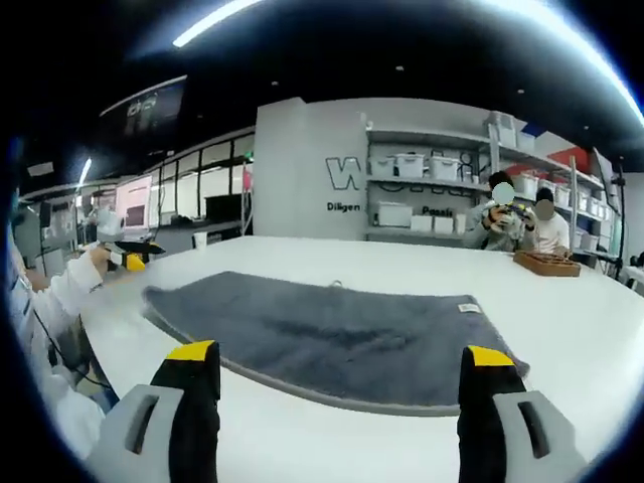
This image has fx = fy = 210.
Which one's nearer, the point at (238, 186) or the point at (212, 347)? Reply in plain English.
Comparing the point at (238, 186) and the point at (212, 347), the smaller distance from the camera belongs to the point at (212, 347).

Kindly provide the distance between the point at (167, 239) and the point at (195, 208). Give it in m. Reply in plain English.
The segment joining the point at (167, 239) and the point at (195, 208) has a length of 2.42 m.

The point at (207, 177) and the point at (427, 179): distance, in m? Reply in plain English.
The point at (427, 179) lies at a distance from the point at (207, 177) of about 4.24 m.

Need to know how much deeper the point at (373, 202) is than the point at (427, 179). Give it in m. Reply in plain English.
The point at (373, 202) sits deeper in the scene than the point at (427, 179), by 0.84 m.

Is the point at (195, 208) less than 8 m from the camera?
Yes

